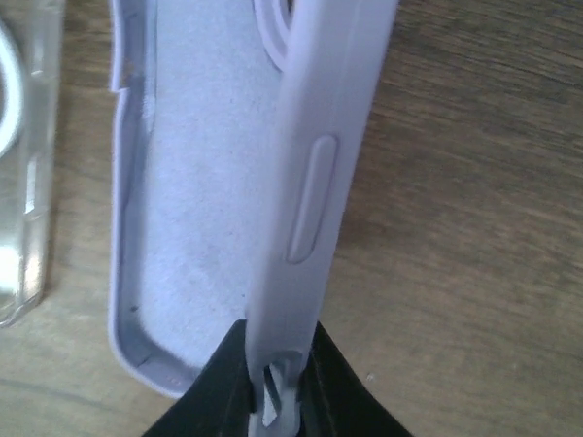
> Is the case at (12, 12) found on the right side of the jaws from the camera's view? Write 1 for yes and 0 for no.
0
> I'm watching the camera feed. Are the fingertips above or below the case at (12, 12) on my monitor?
The fingertips appear below the case at (12, 12) in the picture.
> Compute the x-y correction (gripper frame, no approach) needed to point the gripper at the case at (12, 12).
In the end effector's frame, pointing the fingers straight at the case at (12, 12) calls for a shift of 3.0 inches to the left and 3.0 inches up.
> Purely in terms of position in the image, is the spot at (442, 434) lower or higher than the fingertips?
The spot at (442, 434) is lower in the image.
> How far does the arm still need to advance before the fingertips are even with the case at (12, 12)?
In the pointing direction, the distance still to close between the jaws and the case at (12, 12) is 1.9 inches.
